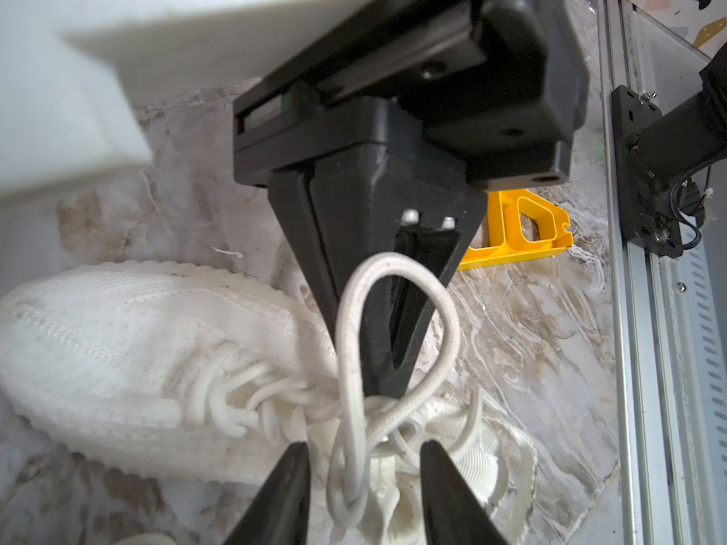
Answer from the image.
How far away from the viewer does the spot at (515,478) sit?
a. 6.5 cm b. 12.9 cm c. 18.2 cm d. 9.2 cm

b

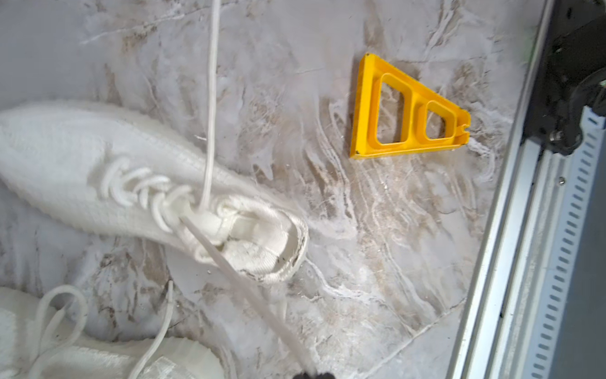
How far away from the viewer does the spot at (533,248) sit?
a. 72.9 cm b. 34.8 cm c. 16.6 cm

b

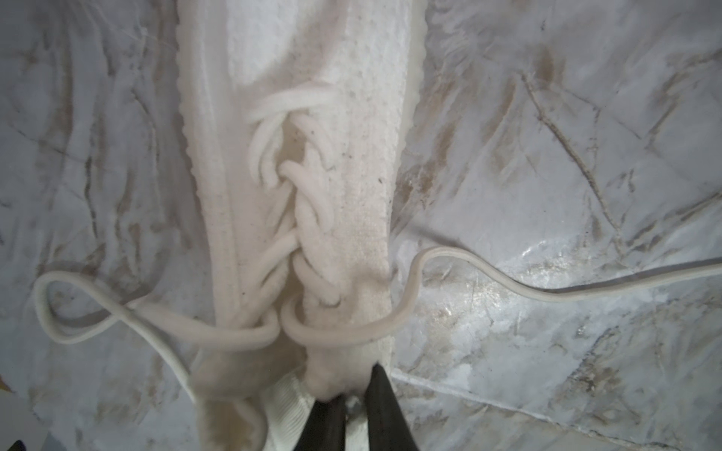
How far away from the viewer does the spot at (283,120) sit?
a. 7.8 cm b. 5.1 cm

a

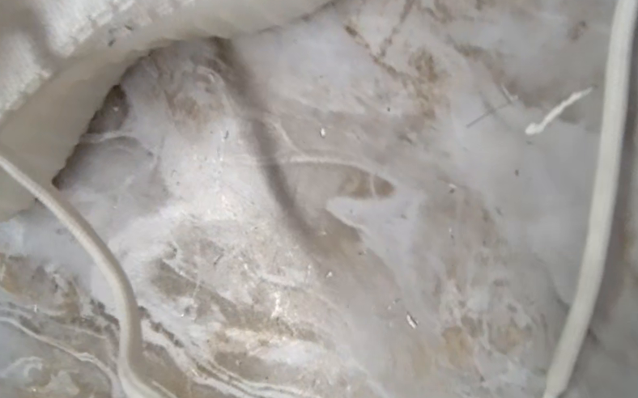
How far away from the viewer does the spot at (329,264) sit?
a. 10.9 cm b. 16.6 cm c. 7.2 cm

b

